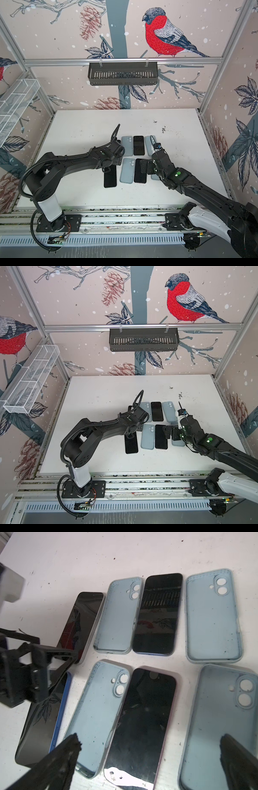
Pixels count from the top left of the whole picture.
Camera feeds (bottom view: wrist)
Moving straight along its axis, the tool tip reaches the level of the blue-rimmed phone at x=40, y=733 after 10 cm.
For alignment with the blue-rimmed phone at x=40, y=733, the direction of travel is left.
